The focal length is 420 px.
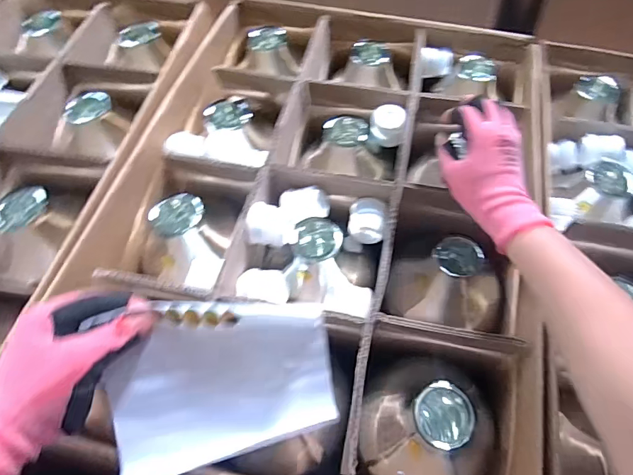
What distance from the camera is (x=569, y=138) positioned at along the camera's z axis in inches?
19.31

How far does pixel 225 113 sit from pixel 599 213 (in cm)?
46.8

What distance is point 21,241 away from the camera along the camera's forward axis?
494mm

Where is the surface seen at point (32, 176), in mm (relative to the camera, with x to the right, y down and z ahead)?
(-352, -78, 555)

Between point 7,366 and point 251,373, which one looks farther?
point 251,373

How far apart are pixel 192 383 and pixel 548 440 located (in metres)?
0.281

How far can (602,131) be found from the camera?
19.01 inches

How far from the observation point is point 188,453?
33.6cm

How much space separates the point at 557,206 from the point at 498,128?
16.6 centimetres

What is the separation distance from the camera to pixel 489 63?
52.9 cm

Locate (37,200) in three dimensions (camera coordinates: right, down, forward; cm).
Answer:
(-29.2, -4.0, 46.8)

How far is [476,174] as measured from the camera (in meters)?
0.356

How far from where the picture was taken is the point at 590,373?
0.269m

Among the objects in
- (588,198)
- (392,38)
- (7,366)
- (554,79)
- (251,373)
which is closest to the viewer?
(7,366)

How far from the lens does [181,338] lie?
306 millimetres

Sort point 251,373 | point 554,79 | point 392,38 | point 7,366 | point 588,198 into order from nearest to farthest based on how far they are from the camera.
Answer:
point 7,366, point 251,373, point 588,198, point 554,79, point 392,38

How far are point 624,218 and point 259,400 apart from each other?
1.471 feet

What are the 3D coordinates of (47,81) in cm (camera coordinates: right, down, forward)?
(-33.6, -19.8, 55.1)

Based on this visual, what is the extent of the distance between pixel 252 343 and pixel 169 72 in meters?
0.381

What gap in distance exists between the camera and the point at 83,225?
0.442m

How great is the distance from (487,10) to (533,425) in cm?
60.7

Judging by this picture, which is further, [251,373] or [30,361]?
[251,373]

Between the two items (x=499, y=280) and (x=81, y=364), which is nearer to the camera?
(x=81, y=364)
